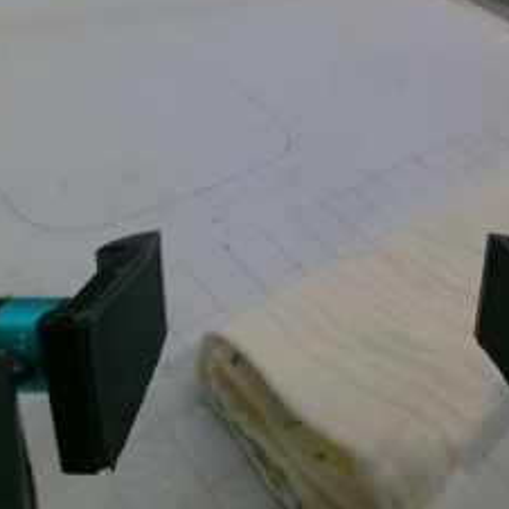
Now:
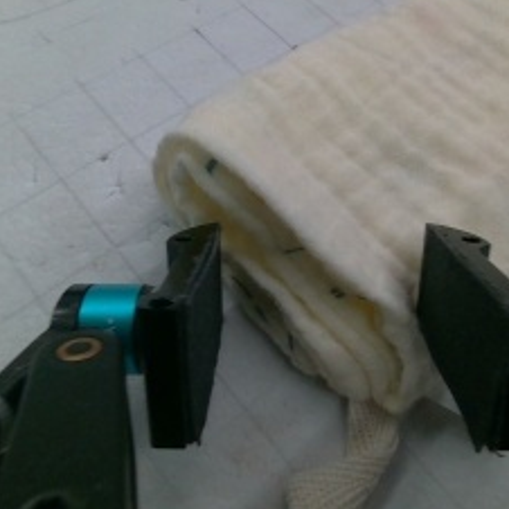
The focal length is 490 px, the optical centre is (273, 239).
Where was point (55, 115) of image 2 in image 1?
hidden
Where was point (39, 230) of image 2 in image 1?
hidden
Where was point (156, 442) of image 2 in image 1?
on the gripper
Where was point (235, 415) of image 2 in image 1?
out of view
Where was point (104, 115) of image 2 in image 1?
hidden
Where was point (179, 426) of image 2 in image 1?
on the gripper
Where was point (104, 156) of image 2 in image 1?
hidden
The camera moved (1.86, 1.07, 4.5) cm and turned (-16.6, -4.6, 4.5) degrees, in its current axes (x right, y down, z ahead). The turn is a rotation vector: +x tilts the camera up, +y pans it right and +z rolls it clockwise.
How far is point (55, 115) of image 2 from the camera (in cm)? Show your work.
Same point in image 1: hidden, so can't triangulate
Depth by eye ≈ 12.9 cm
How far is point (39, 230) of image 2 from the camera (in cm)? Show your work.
Same point in image 1: hidden, so can't triangulate
Depth by eye ≈ 11.3 cm
